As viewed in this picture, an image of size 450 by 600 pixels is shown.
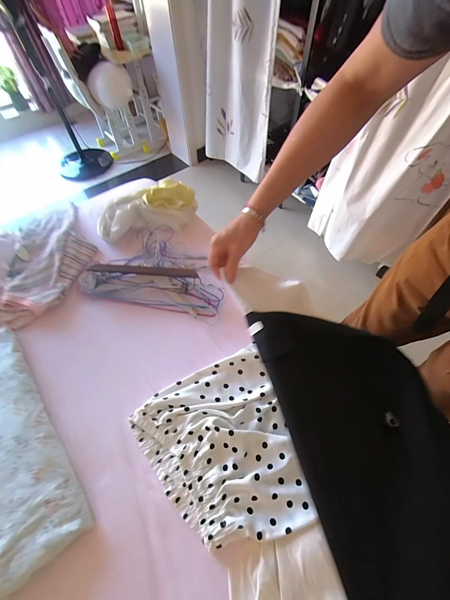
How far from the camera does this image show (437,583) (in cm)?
42.3

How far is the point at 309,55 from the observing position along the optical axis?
1.047 meters

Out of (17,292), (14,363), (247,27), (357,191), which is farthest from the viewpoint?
(247,27)

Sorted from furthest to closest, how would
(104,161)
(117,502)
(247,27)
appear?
1. (104,161)
2. (247,27)
3. (117,502)

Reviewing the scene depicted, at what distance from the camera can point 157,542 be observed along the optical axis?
0.472 meters

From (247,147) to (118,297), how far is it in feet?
4.074

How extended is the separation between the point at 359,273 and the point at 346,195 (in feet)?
1.344

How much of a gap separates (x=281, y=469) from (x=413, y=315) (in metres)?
0.411

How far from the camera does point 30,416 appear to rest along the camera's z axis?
1.793 feet

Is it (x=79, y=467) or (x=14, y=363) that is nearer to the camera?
(x=79, y=467)

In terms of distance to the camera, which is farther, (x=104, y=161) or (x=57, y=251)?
(x=104, y=161)

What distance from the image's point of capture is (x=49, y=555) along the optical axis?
443mm

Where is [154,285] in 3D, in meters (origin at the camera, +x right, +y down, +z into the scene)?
(-0.190, -0.040, 0.720)

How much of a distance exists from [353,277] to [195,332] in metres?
0.959

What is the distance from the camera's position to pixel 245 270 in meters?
0.490

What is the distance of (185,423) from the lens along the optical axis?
0.556 m

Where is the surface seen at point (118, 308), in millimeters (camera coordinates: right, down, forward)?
(-299, 25, 750)

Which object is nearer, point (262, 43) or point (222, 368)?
point (222, 368)

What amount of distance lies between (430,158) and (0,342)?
4.354ft

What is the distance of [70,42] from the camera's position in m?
1.738

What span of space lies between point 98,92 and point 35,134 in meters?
0.975

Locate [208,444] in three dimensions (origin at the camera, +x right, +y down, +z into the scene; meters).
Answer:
(-0.033, 0.287, 0.529)

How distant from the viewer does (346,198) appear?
1088 mm
